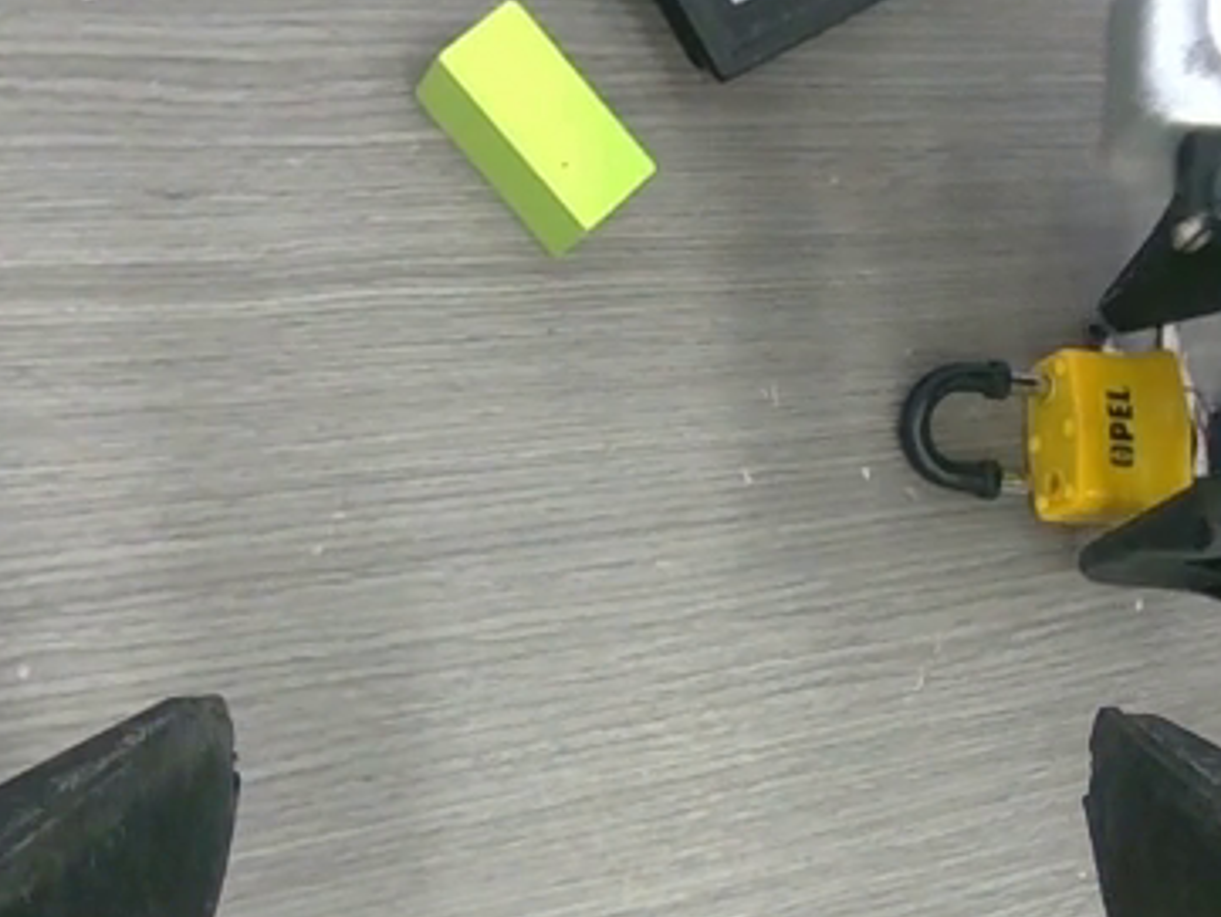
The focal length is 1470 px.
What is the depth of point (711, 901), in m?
0.351
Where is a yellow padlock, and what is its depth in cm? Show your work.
Position in the image: (1107, 400)
Opposite edges: (1048, 356), (1048, 522)
Span in pixels = 522 - 356 = 166 px
True span ~ 4.4 cm
Distance from the camera = focal length * true span / span in pixels = 1470 * 4.4 / 166 = 39.0 cm
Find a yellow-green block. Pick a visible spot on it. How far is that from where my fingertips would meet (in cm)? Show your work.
Where the fingertips would meet: pixel (652, 740), depth ~ 14.9 cm
Yellow-green block: pixel (509, 99), depth ~ 32.3 cm
Ahead = object depth - fingertip depth = 32.3 - 14.9 = 17.4 cm
Right of the fingertips ~ -3.5 cm
Down from the fingertips ~ -12.0 cm
Total distance = sqrt(ahead**2 + right**2 + down**2) = sqrt(17.4**2 + (-3.5)**2 + (-12.0)**2) = 21.4 cm
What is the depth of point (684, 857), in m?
0.349
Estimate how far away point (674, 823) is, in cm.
34.9
